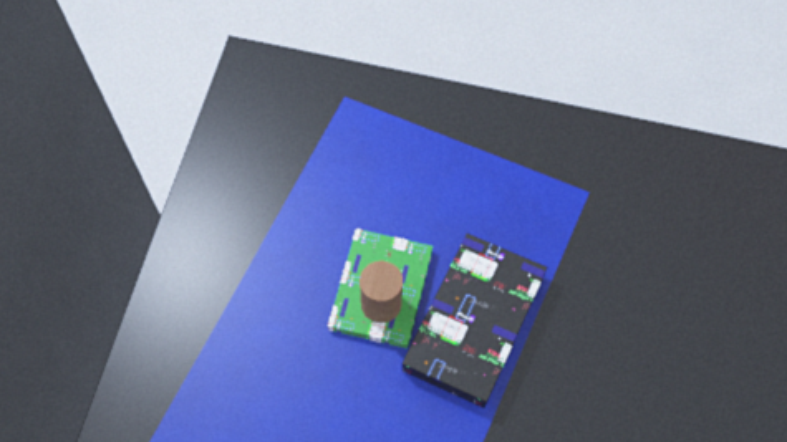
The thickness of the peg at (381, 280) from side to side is 45 mm.
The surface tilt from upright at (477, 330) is 90°.
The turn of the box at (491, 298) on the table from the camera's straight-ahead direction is 24°.
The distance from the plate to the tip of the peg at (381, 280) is 65 mm.
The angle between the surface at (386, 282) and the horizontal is 0°.
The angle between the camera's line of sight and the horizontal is 63°.
